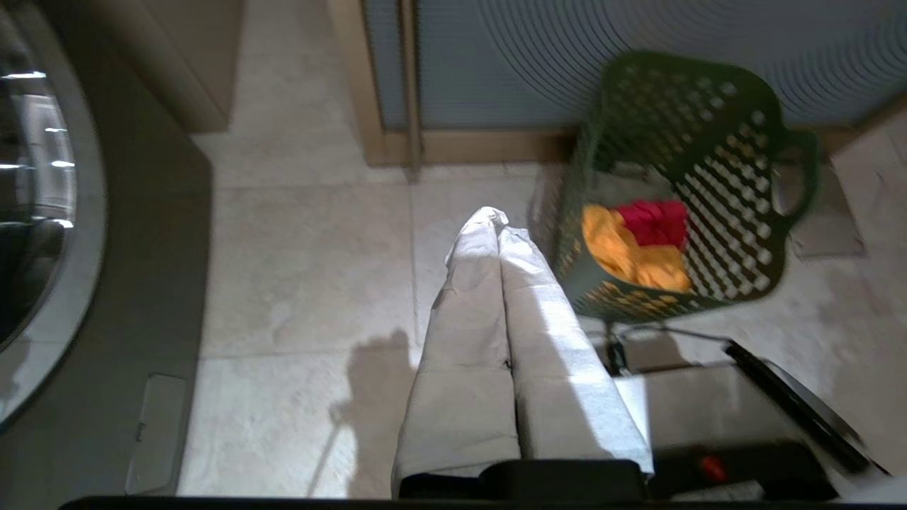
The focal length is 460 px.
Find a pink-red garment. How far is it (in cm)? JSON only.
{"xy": [653, 218], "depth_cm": 82.7}
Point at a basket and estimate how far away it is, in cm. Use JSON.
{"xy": [684, 121], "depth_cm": 85.1}
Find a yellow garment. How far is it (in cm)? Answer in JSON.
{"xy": [650, 266], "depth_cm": 78.2}
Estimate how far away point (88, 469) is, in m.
0.573
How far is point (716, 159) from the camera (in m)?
0.829
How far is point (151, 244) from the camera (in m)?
0.720
